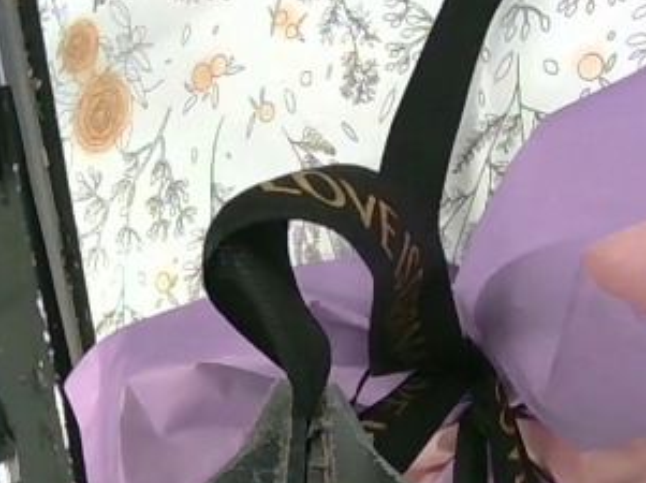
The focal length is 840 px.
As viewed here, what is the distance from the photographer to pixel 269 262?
0.141 m

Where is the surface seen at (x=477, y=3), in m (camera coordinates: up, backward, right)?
(0.086, -0.313, 0.056)

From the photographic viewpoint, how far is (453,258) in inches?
12.04

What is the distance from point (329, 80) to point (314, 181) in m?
0.213

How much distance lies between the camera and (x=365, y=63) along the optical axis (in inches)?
13.29

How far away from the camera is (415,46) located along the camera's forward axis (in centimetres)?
32.7

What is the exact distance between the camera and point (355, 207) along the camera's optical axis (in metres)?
0.143

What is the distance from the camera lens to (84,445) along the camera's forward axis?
318 mm

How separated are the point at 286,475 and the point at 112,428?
19.6 centimetres

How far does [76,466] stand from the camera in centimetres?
39.6

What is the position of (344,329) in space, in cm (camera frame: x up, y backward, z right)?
(-2.4, -23.1, 0.6)

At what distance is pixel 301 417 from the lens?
12.4 centimetres

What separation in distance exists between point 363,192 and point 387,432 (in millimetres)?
56

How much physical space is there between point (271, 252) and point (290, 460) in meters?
0.045

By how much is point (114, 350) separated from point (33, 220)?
160mm

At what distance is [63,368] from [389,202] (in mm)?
305

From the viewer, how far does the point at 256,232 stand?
0.139m

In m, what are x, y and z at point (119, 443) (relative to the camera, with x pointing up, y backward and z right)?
(-0.066, -0.271, -0.067)
